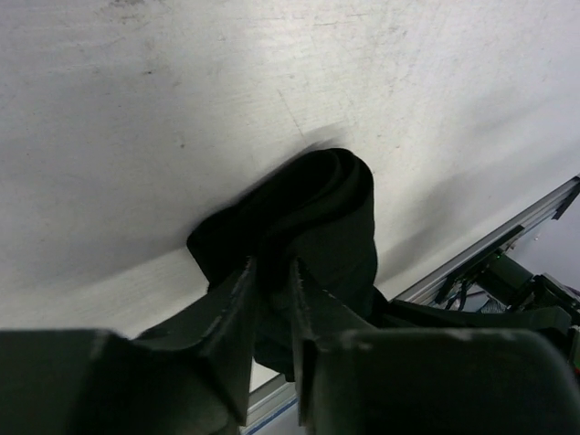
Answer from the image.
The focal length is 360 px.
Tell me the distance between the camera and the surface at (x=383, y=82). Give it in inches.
6.5 in
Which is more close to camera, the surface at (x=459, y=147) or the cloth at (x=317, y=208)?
The cloth at (x=317, y=208)
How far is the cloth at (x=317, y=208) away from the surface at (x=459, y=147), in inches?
6.2 in
